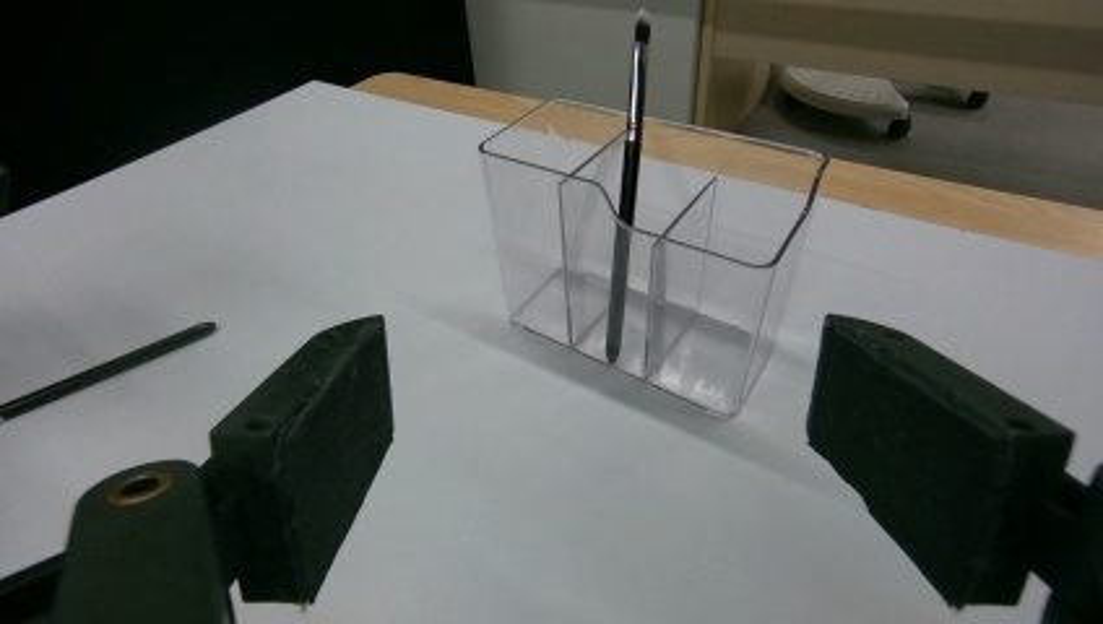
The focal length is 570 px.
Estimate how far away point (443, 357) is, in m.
0.288
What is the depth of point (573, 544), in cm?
21.1
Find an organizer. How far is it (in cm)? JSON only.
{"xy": [729, 185], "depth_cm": 24.3}
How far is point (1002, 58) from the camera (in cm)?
108.8
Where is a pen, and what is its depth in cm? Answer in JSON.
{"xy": [633, 141], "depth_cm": 24.4}
